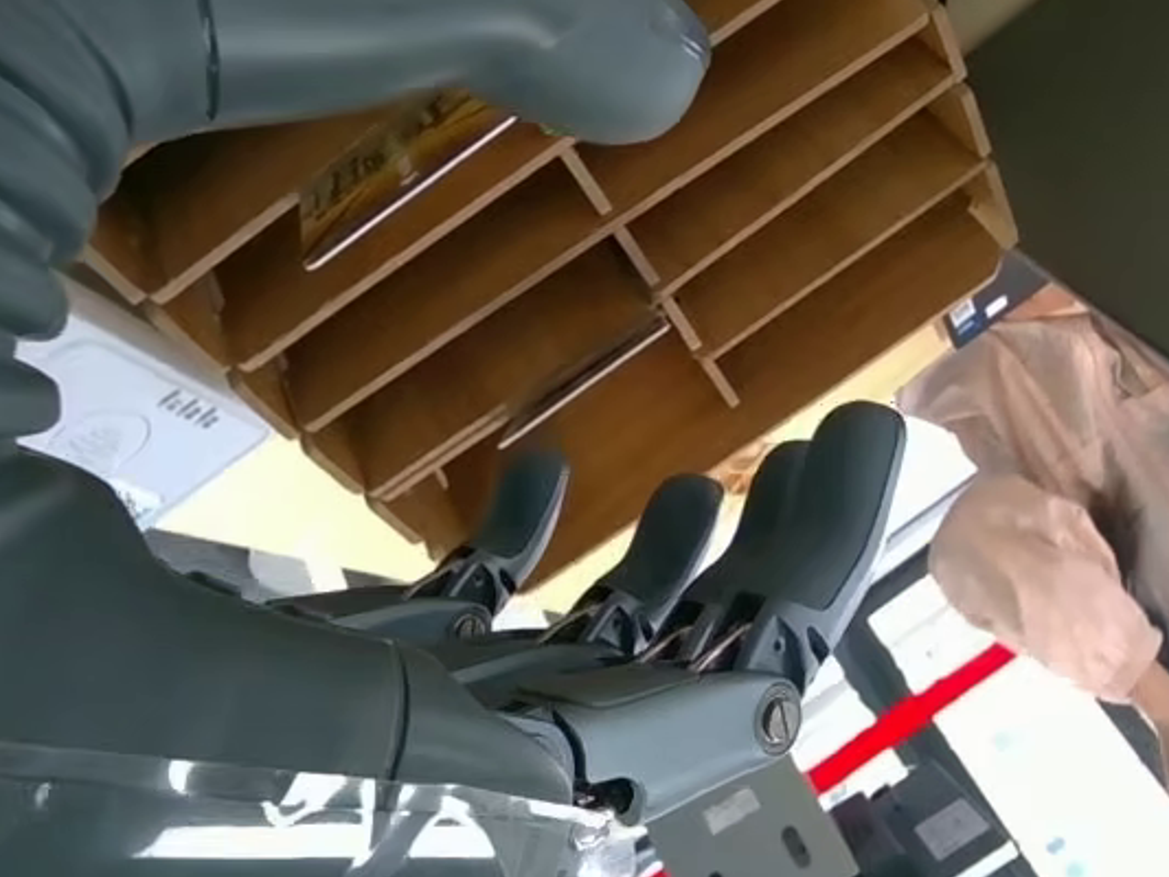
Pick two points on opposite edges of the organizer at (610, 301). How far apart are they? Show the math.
Real span ≈ 20.4 cm
Edge pixels: (257, 409), (956, 47)
Apparent span = √((956 - 257)² + (409 - 47)²) = 787 px
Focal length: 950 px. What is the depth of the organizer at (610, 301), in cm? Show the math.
Depth = focal length × real span / apparent span = 950 × 20.4 / 787 = 24.6 cm
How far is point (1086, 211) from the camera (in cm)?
29.0
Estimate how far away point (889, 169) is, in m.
0.28
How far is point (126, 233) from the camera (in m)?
0.22
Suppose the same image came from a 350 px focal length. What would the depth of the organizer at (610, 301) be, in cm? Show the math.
Depth = focal length × real span / apparent span = 350 × 20.4 / 787 = 9.1 cm
